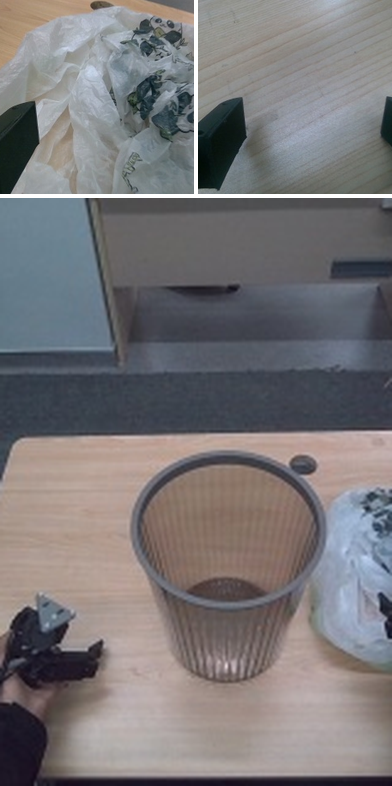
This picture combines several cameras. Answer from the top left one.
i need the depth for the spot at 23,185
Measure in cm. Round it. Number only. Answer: 16
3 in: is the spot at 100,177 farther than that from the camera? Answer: Yep.
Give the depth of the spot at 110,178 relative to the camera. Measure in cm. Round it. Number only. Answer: 16
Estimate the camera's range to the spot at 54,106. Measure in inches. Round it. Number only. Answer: 8
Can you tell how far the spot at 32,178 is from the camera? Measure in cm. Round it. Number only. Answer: 16
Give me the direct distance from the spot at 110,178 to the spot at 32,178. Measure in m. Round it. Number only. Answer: 0.07
